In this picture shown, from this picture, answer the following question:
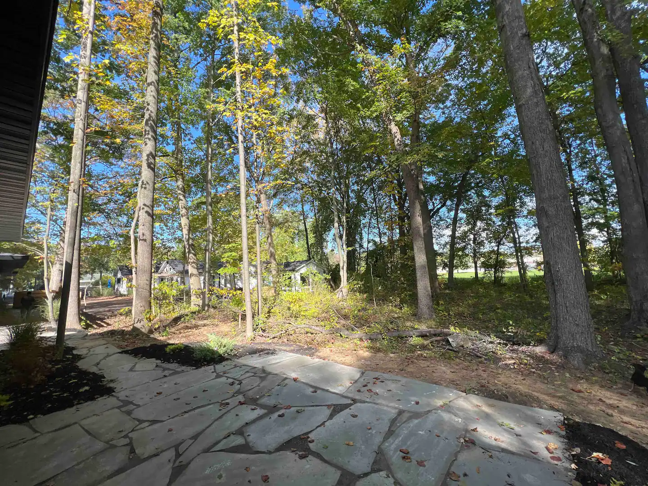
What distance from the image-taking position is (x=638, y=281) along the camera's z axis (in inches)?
189

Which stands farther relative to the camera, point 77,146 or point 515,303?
point 515,303

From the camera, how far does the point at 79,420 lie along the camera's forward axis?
2631 millimetres

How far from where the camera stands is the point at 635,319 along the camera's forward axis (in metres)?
4.80

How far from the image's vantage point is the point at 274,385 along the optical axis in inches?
130

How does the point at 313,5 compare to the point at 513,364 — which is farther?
the point at 313,5

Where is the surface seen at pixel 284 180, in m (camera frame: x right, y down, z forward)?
(-1.87, -2.99, 13.00)

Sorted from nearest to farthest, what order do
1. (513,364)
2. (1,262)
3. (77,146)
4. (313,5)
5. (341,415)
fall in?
(341,415) → (513,364) → (77,146) → (313,5) → (1,262)

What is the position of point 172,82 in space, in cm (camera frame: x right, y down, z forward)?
(-532, -566, 960)

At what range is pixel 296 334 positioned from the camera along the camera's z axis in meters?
6.13

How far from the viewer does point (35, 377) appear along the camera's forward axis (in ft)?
12.2

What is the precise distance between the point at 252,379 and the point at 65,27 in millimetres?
12452

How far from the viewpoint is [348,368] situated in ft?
12.7

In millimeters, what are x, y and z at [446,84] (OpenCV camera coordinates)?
(3295, -4251, 7340)

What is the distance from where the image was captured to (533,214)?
39.1 feet

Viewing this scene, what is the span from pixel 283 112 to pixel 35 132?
27.5ft

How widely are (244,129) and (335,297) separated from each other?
21.6 ft

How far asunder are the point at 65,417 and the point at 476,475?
364cm

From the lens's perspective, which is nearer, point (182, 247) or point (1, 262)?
point (1, 262)

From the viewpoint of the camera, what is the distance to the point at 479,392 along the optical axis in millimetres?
2988

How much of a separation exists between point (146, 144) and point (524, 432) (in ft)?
28.7

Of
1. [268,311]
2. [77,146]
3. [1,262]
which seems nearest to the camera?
[77,146]

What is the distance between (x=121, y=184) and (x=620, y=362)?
14.2m
